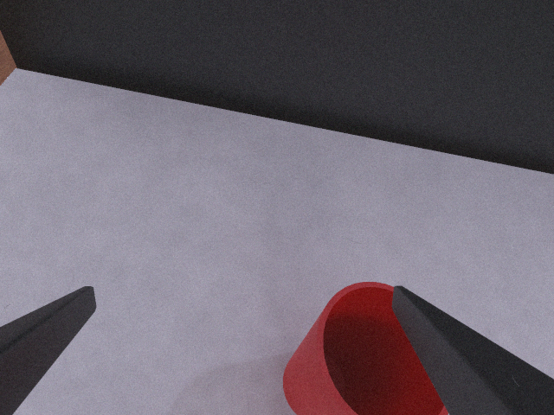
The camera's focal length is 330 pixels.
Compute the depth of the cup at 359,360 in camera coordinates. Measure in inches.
About 8.8in from the camera.
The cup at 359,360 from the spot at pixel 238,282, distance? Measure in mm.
Straight line: 108mm.
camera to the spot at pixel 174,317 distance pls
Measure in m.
It's 0.244m away.
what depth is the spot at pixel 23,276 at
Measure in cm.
Roughly 23.7cm.
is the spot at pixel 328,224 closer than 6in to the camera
No.
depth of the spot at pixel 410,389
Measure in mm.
175mm from the camera.
